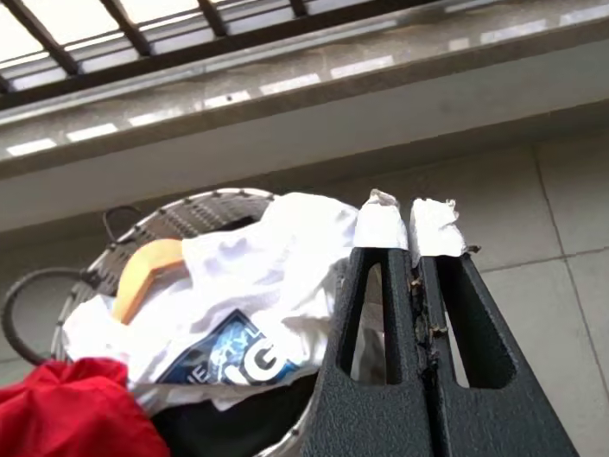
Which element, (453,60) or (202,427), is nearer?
(202,427)

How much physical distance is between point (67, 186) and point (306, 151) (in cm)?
43.6

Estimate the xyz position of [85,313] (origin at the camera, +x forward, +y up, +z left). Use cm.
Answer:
(71.1, -10.5, 26.5)

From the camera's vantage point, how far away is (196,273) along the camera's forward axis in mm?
673

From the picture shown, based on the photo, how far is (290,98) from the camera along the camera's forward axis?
86.7 cm

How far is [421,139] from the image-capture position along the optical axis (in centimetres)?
97.9

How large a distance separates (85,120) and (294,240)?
1.688ft

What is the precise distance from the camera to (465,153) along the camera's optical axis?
1014 millimetres

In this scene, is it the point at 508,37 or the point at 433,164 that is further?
the point at 433,164

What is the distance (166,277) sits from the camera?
0.70 metres

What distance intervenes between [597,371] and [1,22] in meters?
1.03

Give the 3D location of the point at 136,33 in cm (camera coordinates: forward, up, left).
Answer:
(86.9, 29.2, 24.8)

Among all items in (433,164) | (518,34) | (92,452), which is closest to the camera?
(92,452)

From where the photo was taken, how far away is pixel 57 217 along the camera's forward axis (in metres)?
1.15

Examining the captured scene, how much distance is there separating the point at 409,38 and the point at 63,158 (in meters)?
0.60

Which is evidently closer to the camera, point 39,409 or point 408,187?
point 39,409

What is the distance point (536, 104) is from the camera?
91.1cm

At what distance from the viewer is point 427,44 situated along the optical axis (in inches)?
32.05

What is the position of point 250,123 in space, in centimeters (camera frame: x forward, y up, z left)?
(92.1, 16.9, 8.4)

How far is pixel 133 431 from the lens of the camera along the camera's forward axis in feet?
1.94

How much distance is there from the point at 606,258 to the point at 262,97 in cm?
59.9

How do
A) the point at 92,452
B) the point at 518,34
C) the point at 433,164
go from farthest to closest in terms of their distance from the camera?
the point at 433,164, the point at 518,34, the point at 92,452

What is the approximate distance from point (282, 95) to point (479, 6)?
324 mm
